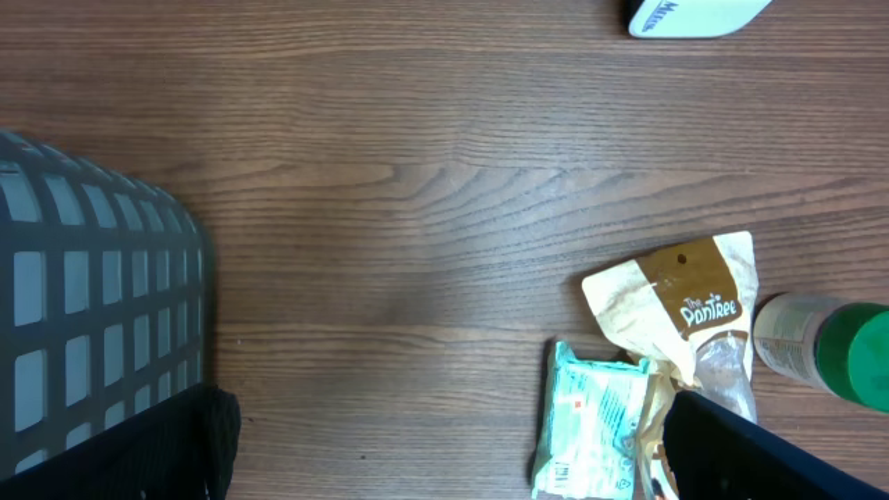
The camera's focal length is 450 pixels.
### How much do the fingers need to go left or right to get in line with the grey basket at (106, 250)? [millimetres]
150 mm to the left

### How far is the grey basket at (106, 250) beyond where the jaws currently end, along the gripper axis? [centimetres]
~10.6 cm

